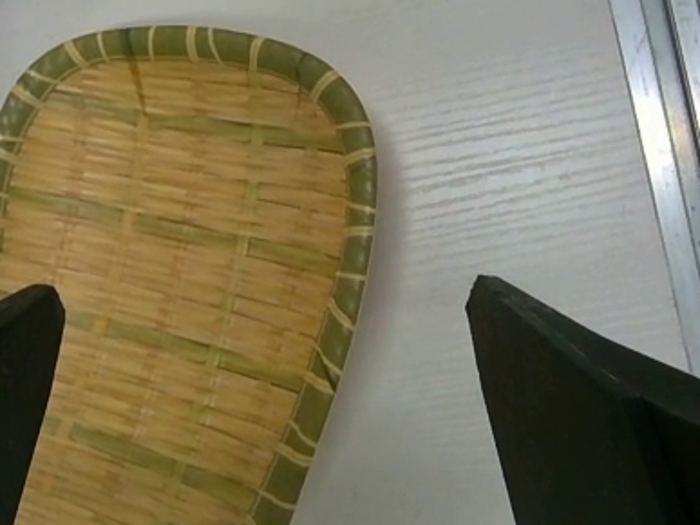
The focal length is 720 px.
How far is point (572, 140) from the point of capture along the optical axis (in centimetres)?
26.5

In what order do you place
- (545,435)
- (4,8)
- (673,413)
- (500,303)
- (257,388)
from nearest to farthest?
(673,413), (545,435), (500,303), (257,388), (4,8)

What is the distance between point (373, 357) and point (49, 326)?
0.514 ft

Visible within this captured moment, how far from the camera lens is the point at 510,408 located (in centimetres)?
12.8

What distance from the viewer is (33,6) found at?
320 mm

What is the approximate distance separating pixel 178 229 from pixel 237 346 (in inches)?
2.15

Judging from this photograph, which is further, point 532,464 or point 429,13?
point 429,13

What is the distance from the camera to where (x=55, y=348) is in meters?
0.143

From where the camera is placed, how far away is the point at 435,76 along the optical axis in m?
0.277

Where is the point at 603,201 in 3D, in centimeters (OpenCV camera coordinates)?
(9.0, -2.2, 26.2)

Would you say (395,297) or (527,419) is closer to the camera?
(527,419)

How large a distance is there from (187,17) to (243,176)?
0.268 ft

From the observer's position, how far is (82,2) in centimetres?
31.4

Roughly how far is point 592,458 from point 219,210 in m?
0.211

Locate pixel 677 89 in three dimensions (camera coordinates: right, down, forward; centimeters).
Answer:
(12.1, -6.4, 27.0)

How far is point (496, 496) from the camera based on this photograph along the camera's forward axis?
0.266 meters

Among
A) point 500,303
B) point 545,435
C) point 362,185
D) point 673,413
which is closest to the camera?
point 673,413

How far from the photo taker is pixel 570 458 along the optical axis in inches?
4.02

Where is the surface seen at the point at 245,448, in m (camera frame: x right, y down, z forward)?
(-0.039, 0.067, 0.264)

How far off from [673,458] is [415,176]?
209 millimetres

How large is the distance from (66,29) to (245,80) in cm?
11.1

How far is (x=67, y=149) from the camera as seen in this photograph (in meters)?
0.289

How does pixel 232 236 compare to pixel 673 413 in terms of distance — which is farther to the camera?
pixel 232 236
